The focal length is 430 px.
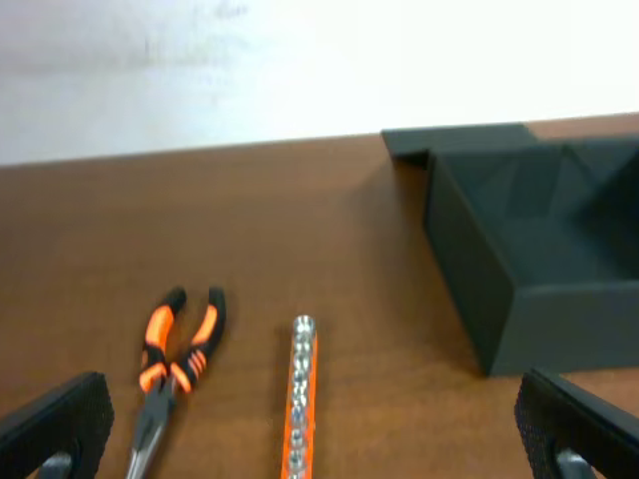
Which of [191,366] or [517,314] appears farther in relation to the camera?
[191,366]

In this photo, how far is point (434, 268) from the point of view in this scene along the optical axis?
378 millimetres

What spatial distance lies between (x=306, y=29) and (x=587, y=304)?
0.451 m

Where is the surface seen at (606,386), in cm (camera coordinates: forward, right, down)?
(27.7, 18.5, 9.5)

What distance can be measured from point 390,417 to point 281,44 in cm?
46.0

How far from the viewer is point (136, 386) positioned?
29.1 cm

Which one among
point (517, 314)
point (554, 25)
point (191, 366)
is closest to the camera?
point (517, 314)

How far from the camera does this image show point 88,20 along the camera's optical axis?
19.95 inches

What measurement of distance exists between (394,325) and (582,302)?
0.421 ft

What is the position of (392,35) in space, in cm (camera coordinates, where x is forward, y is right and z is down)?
(55.0, 9.2, -26.1)

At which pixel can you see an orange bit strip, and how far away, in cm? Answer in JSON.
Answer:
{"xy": [298, 398], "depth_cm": 26.1}

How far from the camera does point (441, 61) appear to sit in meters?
0.575

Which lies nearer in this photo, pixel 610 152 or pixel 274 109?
pixel 610 152

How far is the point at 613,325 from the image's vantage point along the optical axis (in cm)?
25.3

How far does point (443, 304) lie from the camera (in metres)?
0.343

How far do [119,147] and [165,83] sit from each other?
117 mm

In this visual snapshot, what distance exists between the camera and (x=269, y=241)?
42.3 centimetres

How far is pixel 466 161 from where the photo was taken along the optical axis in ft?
1.268
